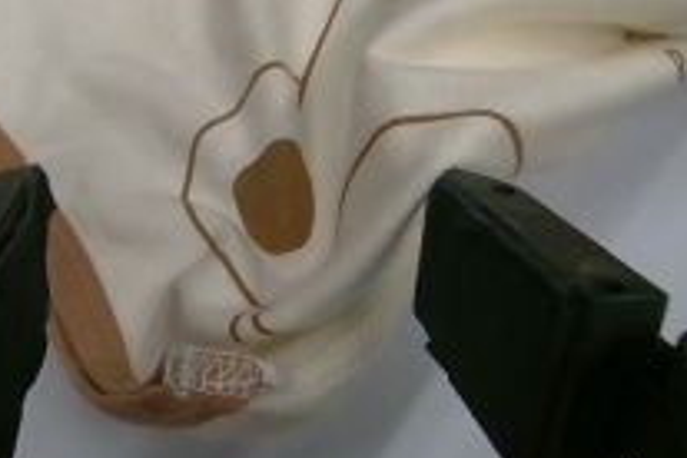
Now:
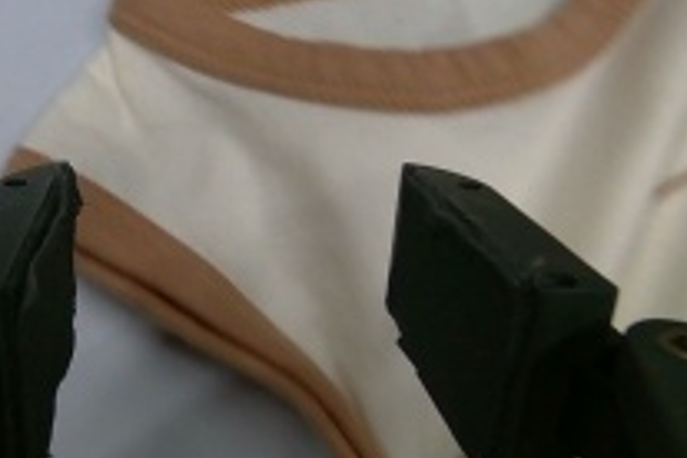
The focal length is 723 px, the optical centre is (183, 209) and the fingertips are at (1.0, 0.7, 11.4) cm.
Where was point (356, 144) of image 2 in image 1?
out of view
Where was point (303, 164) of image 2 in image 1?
out of view
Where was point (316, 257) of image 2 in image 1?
[40, 65]
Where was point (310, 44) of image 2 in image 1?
out of view
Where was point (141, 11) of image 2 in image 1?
out of view
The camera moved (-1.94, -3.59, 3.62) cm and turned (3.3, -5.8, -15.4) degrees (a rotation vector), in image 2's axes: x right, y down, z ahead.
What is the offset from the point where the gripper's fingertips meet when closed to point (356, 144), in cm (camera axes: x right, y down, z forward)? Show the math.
In image 1: out of view, so can't triangulate
Depth by eye ≈ 14.2 cm
Right of the camera = (x - centre x) · depth / focal length = (356 - 183) · 14.2 / 723 = 3.4 cm
Down from the camera = (y - centre y) · depth / focal length = (144 - 209) · 14.2 / 723 = -1.3 cm
Offset = (right, down, depth) - fingertips = (3.4, -1.3, 14.2) - (1.0, 0.7, 11.4) = (2.4, -2.0, 2.8) cm
If I closed now, would that point be between the fingertips? no
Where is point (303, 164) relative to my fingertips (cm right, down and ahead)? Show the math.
In image 1: out of view, so can't triangulate
Depth by eye ≈ 14.3 cm
Right of the camera = (x - centre x) · depth / focal length = (303 - 183) · 14.3 / 723 = 2.4 cm
Down from the camera = (y - centre y) · depth / focal length = (164 - 209) · 14.3 / 723 = -0.9 cm
Offset = (right, down, depth) - fingertips = (2.4, -0.9, 14.3) - (1.0, 0.7, 11.4) = (1.4, -1.6, 2.9) cm
If I closed now, would that point be between the fingertips? no
